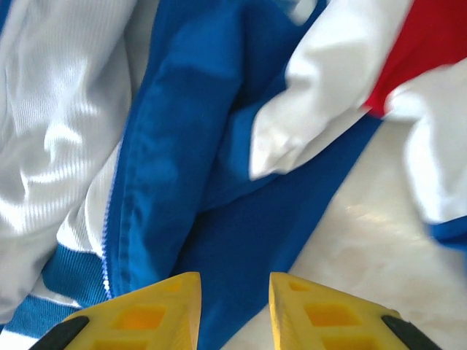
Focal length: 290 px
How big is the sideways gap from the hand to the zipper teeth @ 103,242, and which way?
79 mm left
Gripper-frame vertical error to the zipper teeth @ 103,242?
39 mm down
